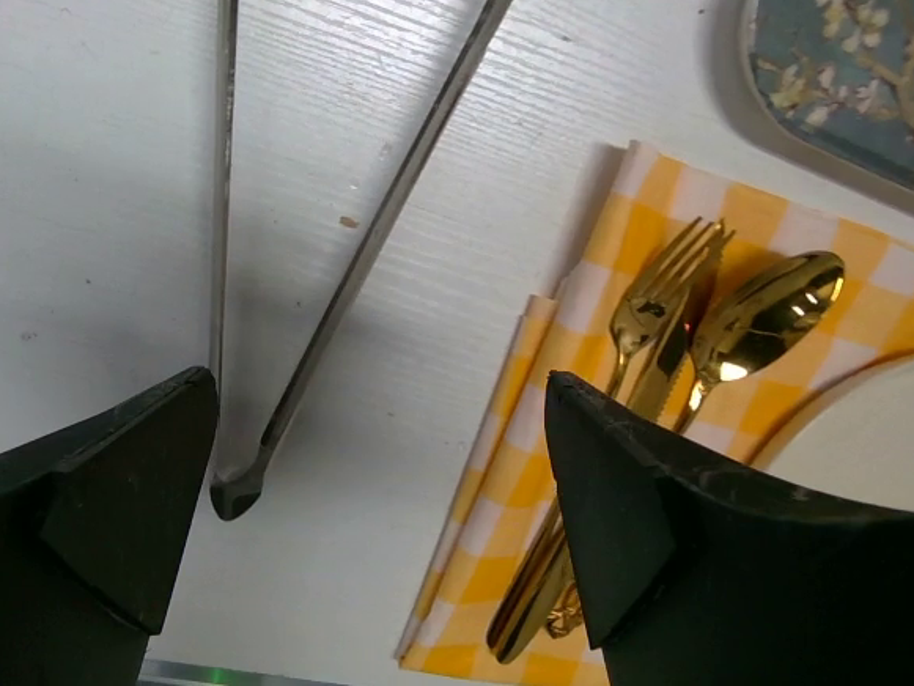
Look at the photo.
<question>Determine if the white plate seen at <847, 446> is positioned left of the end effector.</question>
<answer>No</answer>
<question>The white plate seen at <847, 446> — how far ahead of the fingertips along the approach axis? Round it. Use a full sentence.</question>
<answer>Along the gripper's pointing direction, the white plate seen at <847, 446> lies ahead of the fingertips by 2 inches.</answer>
